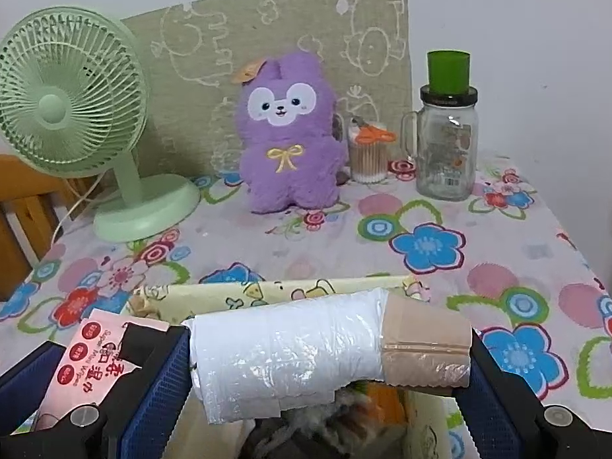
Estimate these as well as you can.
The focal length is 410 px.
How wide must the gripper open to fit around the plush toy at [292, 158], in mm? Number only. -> 121
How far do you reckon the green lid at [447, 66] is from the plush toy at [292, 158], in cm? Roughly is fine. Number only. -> 22
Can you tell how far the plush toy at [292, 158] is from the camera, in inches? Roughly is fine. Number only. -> 20
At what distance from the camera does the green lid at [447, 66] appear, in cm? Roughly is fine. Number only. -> 43
